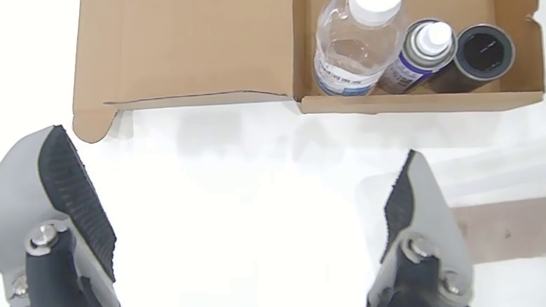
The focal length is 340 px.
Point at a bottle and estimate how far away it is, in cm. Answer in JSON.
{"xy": [359, 33], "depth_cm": 21.8}
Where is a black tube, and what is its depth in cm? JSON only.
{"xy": [484, 55], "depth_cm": 29.5}
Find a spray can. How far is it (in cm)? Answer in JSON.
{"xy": [422, 55], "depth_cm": 26.3}
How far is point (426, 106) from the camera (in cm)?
31.4
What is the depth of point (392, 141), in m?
0.358
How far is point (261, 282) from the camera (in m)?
0.372
